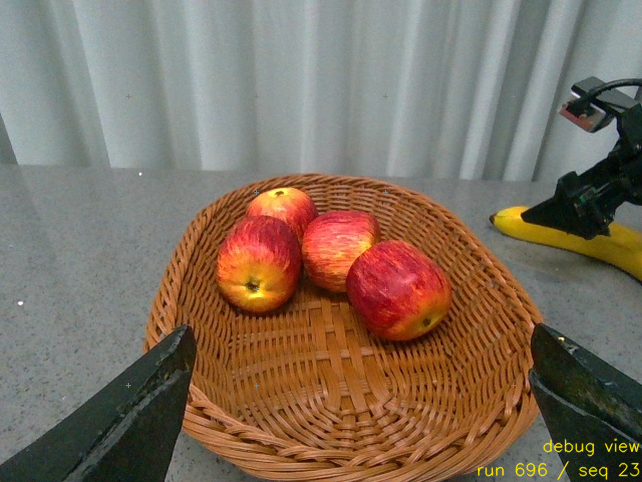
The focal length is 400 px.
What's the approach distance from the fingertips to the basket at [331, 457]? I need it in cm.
1.6
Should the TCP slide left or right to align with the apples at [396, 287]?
right
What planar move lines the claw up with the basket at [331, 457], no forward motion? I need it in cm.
0.5 to the left; 8.0 down
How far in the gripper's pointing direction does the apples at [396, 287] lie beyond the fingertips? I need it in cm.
13.8
